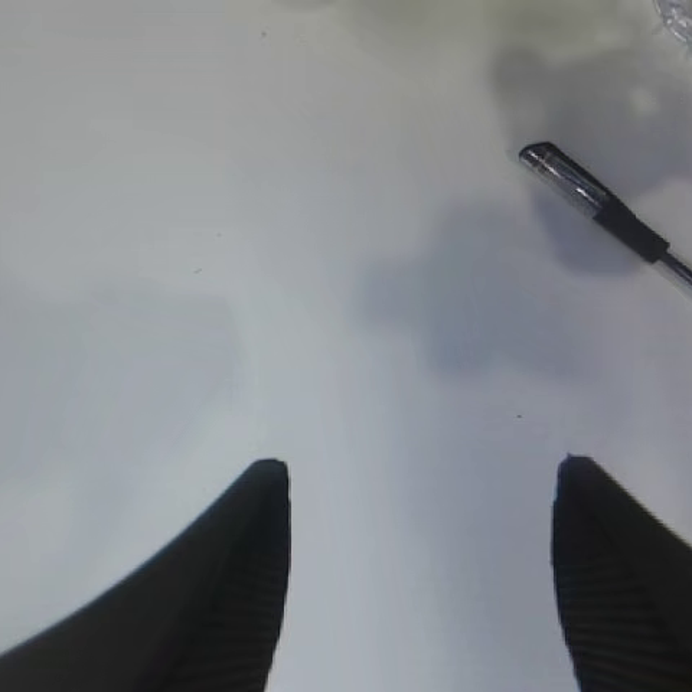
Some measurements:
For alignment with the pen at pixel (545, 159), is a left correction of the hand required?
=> nope
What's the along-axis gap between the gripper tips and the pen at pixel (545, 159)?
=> 0.184 meters
